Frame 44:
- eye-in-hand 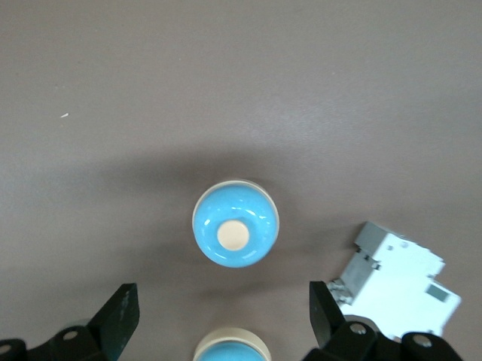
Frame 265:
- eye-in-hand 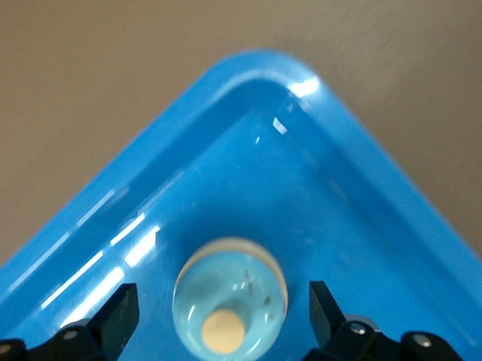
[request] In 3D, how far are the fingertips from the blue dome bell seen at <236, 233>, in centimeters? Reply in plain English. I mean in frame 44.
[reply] The blue dome bell seen at <236, 233> sits 3 cm from the gripper's fingertips.
